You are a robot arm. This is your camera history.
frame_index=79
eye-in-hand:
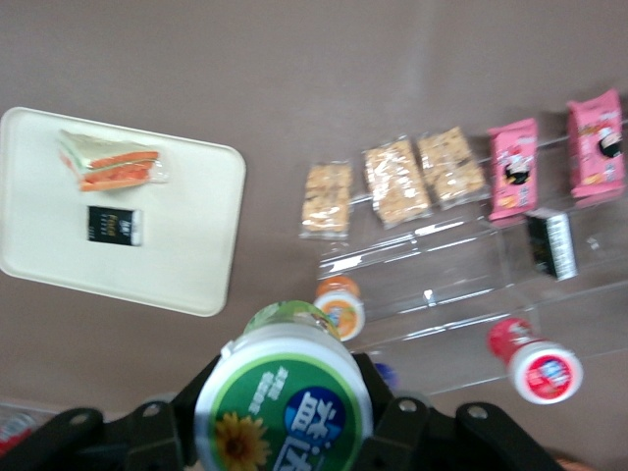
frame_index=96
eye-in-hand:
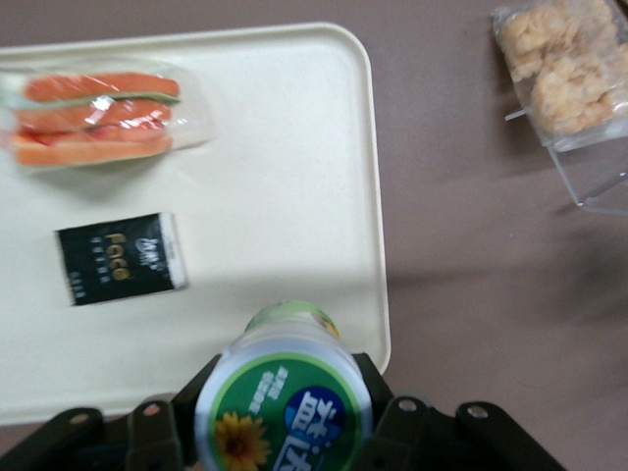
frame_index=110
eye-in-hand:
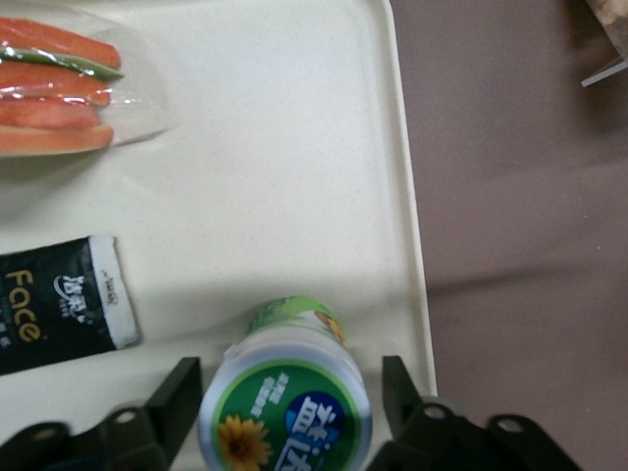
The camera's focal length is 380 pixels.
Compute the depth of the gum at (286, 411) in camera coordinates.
About 115 millimetres
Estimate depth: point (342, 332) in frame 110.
About 193 millimetres
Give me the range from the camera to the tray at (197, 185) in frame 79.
About 570 millimetres
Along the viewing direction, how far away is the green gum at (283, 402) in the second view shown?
About 114 millimetres
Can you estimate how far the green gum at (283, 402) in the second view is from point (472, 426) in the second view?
About 54 millimetres
